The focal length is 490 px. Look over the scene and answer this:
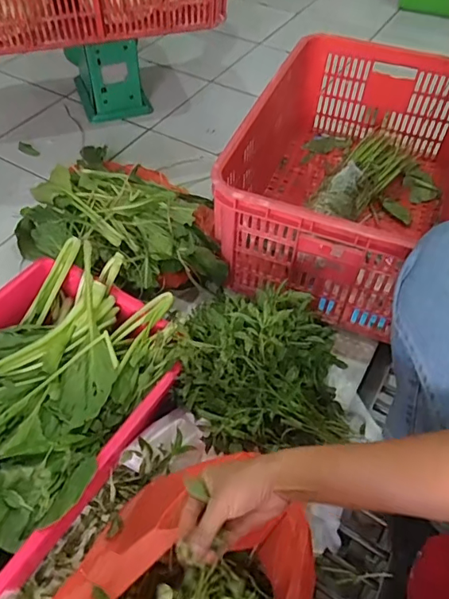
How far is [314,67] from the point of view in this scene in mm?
1090

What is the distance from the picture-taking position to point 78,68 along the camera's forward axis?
1.403 meters

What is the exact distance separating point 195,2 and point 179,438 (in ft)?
3.045

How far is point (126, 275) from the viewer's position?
0.875 m

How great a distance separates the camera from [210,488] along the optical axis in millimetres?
487

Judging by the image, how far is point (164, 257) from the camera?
86.4 centimetres

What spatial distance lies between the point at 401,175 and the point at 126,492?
875 mm

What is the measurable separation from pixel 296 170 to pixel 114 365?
2.309ft

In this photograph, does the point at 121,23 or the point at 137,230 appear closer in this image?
the point at 137,230

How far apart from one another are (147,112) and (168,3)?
35.2 cm

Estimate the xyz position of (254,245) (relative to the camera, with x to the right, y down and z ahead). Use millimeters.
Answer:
(51, -94, 820)

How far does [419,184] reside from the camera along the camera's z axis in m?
1.126

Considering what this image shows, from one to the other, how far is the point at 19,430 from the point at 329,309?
1.776ft

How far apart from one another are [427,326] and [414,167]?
79.5cm

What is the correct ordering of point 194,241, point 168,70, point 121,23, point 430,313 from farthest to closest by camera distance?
1. point 168,70
2. point 121,23
3. point 194,241
4. point 430,313

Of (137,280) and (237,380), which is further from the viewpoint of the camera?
(137,280)

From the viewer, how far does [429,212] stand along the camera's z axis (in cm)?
109.1

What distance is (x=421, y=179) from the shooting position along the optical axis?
3.734ft

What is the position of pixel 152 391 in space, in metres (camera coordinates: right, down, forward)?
(-0.097, 0.122, 0.662)

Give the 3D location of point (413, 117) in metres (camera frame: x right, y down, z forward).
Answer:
(0.451, -0.435, 1.143)

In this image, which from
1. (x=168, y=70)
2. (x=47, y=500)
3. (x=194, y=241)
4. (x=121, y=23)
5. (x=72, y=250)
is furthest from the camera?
(x=168, y=70)

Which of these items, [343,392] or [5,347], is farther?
[343,392]

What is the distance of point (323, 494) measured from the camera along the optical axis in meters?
0.449
